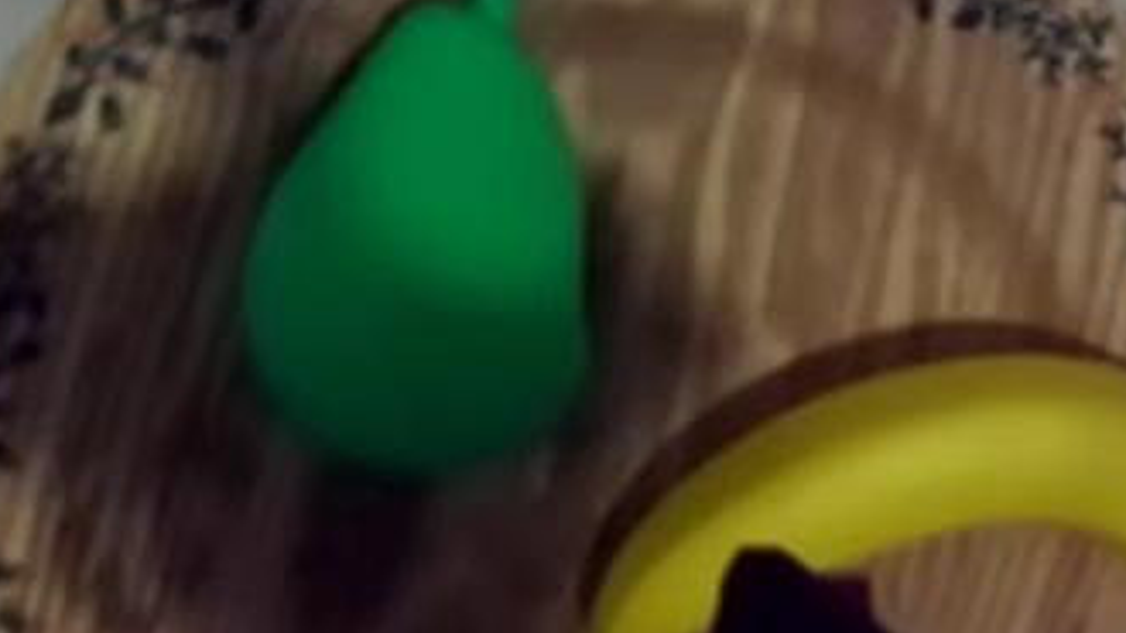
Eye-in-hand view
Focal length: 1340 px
real length of the pear, in metres? Reply in plain English.
=> Maybe 0.082 m.
I'd like to know the width of the pear. [metres] Reply in plain English.
=> About 0.054 m.
Compute the depth of the pear in camera coordinates. [metres] Reply in plain English.
=> Approximately 0.214 m.
